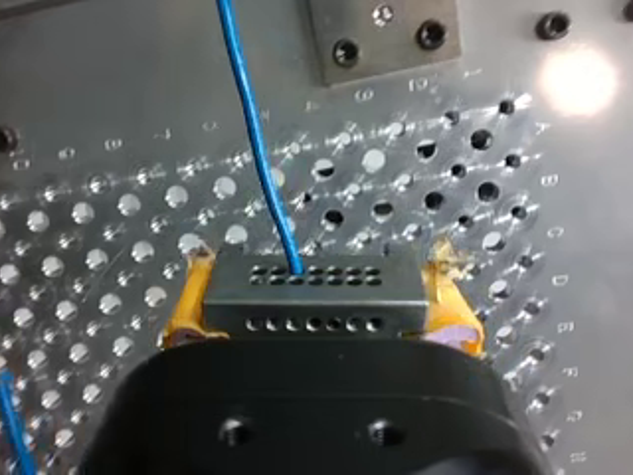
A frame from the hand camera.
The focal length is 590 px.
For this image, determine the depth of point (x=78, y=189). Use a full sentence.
In camera coordinates, point (x=78, y=189) has a depth of 240 millimetres.
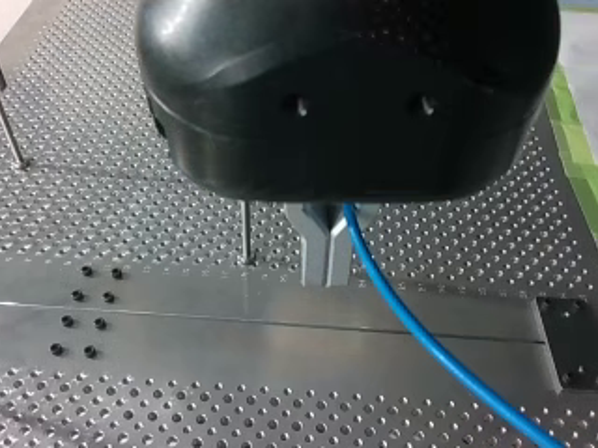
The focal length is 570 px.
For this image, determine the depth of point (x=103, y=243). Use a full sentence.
In camera coordinates, point (x=103, y=243) has a depth of 592 millimetres.
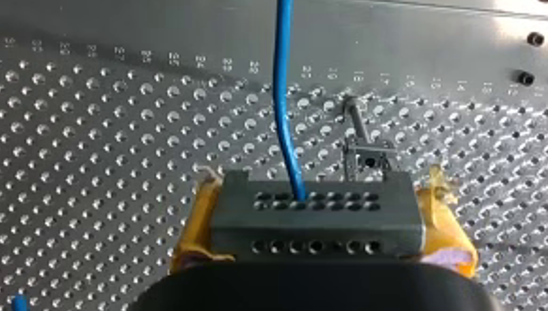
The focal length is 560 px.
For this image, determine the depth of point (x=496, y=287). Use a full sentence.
In camera coordinates, point (x=496, y=287) has a depth of 487 millimetres.
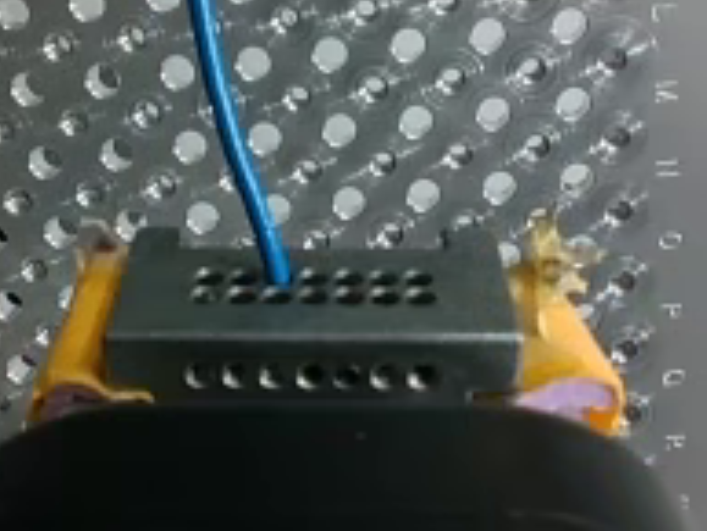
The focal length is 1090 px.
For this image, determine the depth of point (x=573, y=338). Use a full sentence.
In camera coordinates, point (x=573, y=338) has a depth of 130 millimetres.
